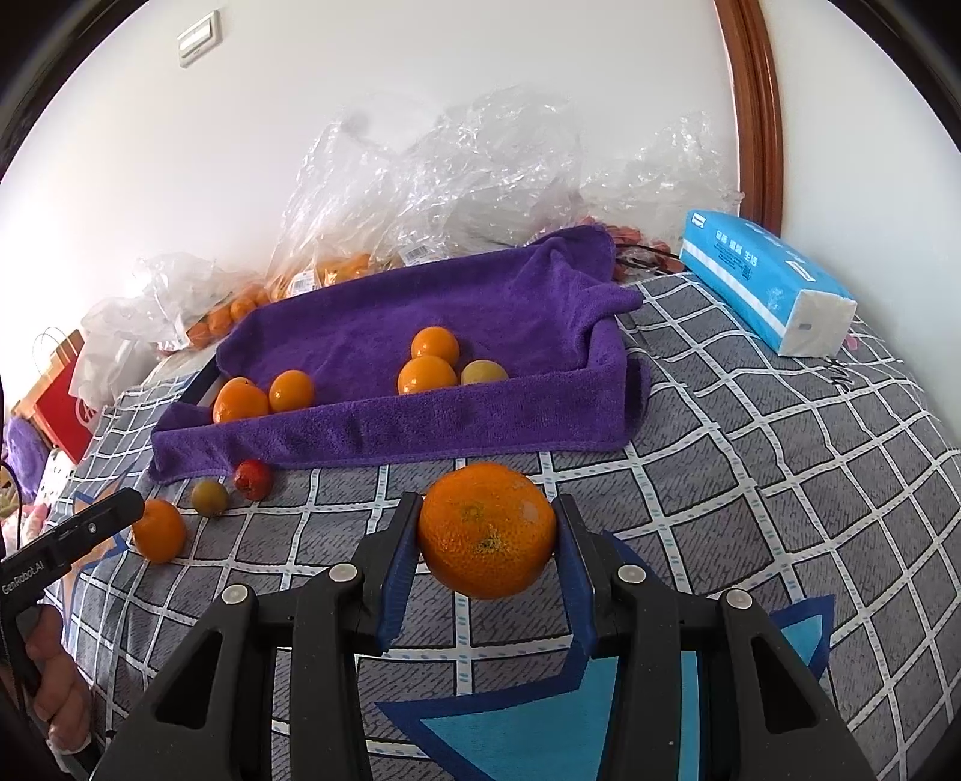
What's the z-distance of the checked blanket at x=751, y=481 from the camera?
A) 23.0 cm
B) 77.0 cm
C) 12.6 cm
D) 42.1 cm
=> C) 12.6 cm
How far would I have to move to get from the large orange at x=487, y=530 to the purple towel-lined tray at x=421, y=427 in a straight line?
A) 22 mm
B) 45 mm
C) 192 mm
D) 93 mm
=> D) 93 mm
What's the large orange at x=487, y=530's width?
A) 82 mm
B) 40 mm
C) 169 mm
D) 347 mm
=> B) 40 mm
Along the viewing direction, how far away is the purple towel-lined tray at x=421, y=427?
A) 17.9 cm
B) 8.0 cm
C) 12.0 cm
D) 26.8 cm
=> A) 17.9 cm
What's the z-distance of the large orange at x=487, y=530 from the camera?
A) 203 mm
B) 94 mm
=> B) 94 mm
